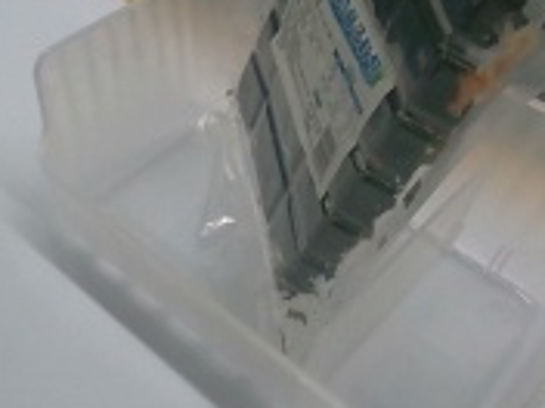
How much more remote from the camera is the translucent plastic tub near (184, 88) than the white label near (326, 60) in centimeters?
~11.9 cm.

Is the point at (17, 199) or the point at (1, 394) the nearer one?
The point at (1, 394).

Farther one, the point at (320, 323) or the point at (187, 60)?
The point at (187, 60).

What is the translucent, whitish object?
a plastic tub

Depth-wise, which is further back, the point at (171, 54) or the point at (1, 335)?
The point at (171, 54).

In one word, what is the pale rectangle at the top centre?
label

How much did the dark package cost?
The photo can't show what it cost.

